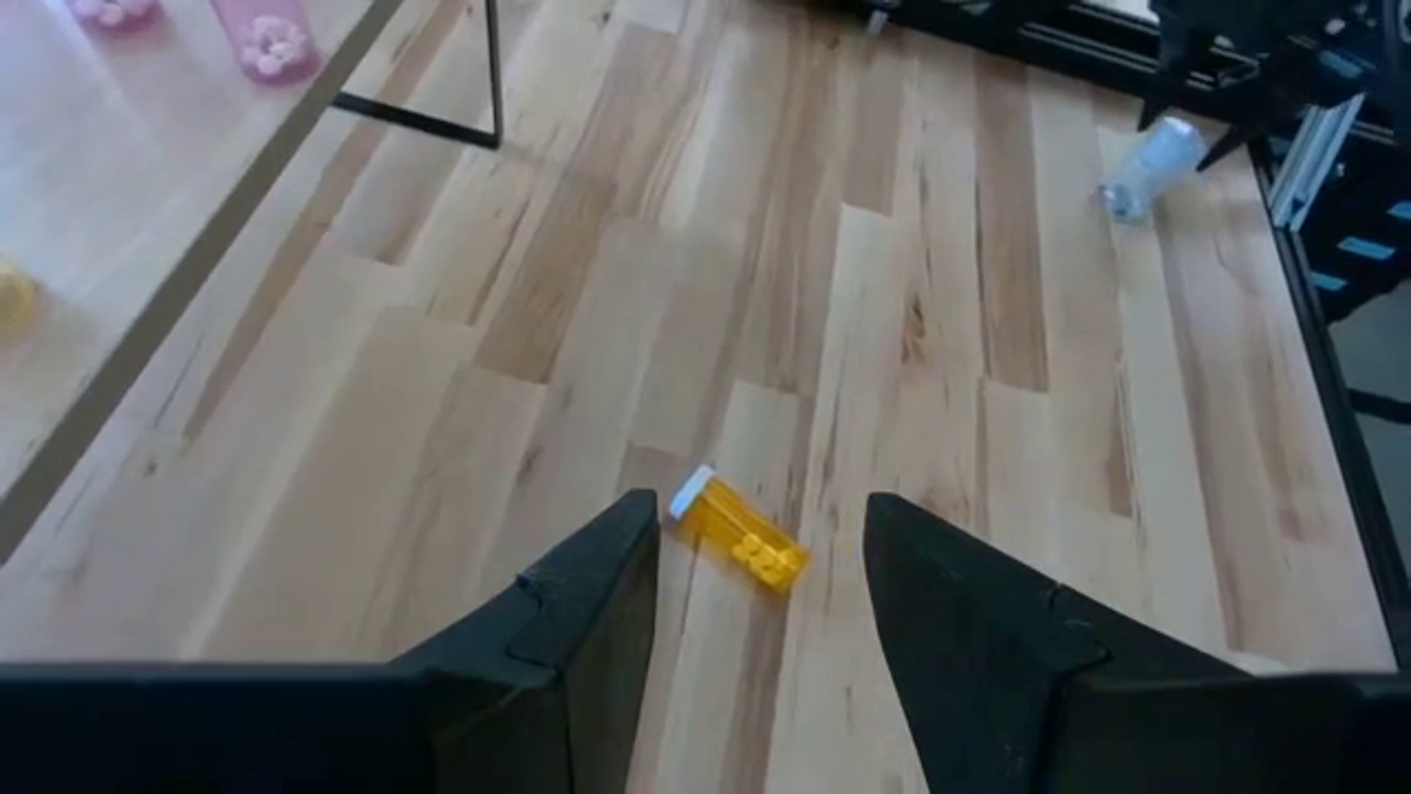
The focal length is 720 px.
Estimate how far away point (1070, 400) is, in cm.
40.0
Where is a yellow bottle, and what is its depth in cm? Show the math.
Position in the image: (713, 510)
Opposite edges: (684, 487), (793, 581)
Apparent size = √((793 - 684)² + (581 - 487)²) = 144 px
Real size ≈ 6.3 cm
Depth = focal length · real size / apparent size = 720 · 6.3 / 144 = 31.5 cm
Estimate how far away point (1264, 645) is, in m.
0.350
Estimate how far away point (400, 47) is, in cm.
43.4
